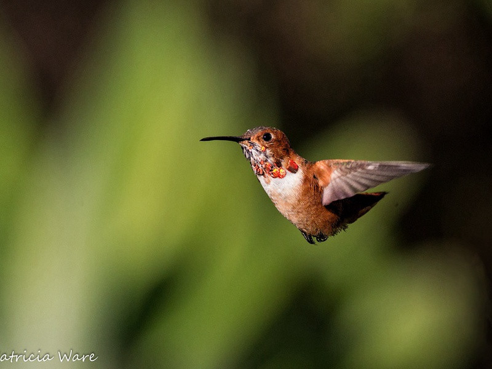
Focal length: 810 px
Seen from the camera, the hummingbird at <316, 181> lies at a depth of 12.3 in.
In reality, the hummingbird at <316, 181> is 1.1 in wide.
